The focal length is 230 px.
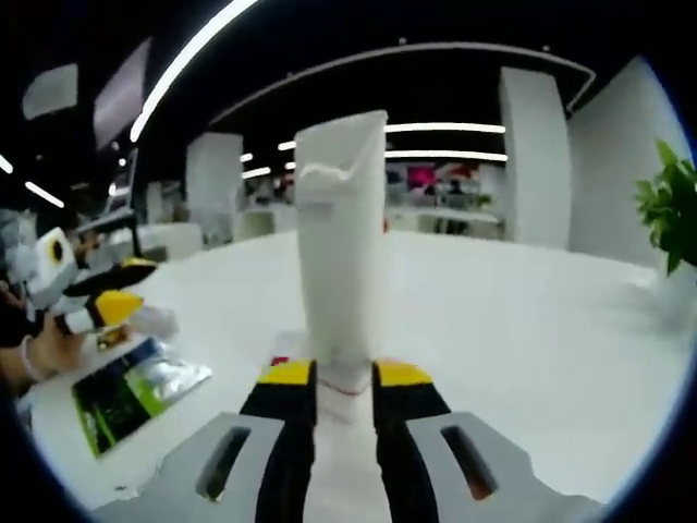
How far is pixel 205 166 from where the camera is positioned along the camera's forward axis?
352.3cm

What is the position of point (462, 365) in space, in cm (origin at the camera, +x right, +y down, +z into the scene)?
(12.0, 10.9, 20.1)

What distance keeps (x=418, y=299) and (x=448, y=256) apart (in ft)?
0.920

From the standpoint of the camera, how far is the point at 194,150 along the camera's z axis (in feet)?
11.645

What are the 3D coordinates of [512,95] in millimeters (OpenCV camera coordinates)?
(1865, -1865, 1577)

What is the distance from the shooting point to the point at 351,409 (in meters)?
0.154

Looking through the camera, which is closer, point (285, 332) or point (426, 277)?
point (285, 332)

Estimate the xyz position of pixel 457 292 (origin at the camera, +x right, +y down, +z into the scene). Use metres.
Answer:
(0.195, 0.056, 0.372)

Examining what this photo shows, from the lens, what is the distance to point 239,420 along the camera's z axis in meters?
0.057

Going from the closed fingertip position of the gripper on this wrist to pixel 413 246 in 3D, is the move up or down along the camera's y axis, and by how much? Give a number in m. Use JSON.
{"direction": "up", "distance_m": 0.099}

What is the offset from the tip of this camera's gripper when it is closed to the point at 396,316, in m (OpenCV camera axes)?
(0.058, 0.022, 0.182)

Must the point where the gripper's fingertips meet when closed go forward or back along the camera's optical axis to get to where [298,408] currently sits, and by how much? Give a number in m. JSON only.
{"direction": "back", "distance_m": 0.056}

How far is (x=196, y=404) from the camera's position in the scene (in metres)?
0.140

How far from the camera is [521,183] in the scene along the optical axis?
1868 mm

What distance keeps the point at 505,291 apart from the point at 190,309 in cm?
55.8

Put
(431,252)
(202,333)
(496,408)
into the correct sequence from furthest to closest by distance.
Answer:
(431,252) → (202,333) → (496,408)

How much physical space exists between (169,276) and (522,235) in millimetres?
2837

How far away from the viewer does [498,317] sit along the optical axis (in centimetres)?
28.1

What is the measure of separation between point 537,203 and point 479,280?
7.776 feet

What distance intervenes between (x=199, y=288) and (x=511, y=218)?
286.2cm

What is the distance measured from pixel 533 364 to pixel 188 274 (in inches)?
27.19

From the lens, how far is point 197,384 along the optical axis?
0.539ft

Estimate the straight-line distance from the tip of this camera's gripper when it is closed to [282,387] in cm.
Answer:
5.8

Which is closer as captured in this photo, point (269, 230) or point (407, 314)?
point (407, 314)

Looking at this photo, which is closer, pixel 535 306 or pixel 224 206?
pixel 535 306

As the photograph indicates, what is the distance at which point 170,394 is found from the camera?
13.8 cm

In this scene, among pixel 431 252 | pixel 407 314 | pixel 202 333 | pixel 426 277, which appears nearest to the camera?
pixel 202 333
